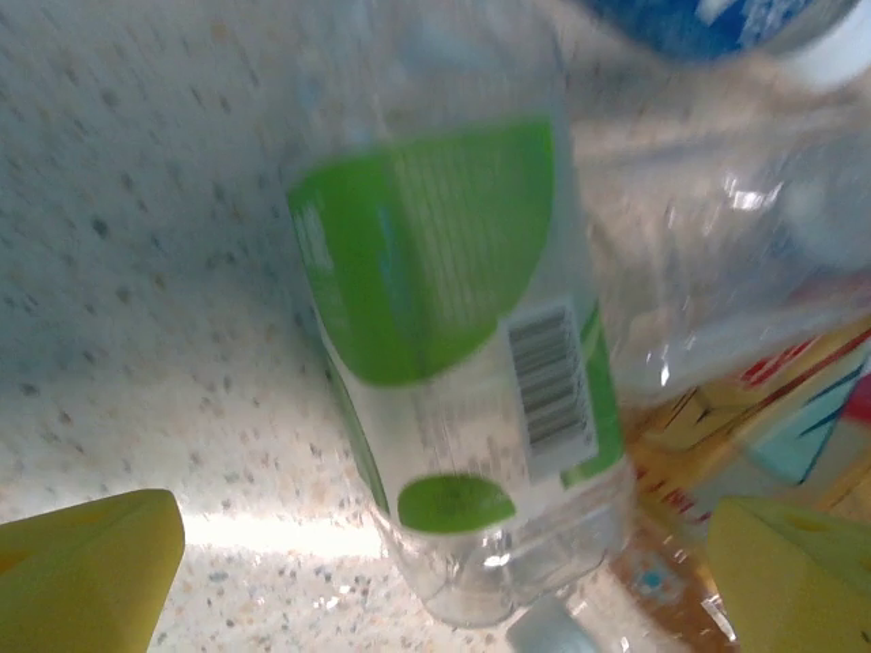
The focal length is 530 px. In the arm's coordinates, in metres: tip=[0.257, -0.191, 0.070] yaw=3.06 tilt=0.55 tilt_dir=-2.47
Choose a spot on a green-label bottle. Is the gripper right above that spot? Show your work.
Green-label bottle: at (449, 367)
Where the gripper would land: (425, 502)
Offset right in the picture ≈ 0.003 m
Offset up in the picture ≈ 0.026 m
Picture right, in the arm's axes = (cos(yaw), sin(yaw)) = (cos(3.06), sin(3.06)) = (-0.997, 0.082)
Picture up, in the arm's axes = (-sin(yaw), cos(yaw)) = (-0.082, -0.997)
Move = offset right × picture right + offset up × picture up = 0.003 × (-0.997, 0.082) + 0.026 × (-0.082, -0.997) = (-0.005, -0.026) m
New position = tip + move = (0.257, -0.191) + (-0.005, -0.026) = (0.252, -0.217) m
Distance to move = √((-0.005)² + (-0.026)²) = 0.026 m
Lined up (within 0.02 m)? 0.026 ≥ 0.02, so no
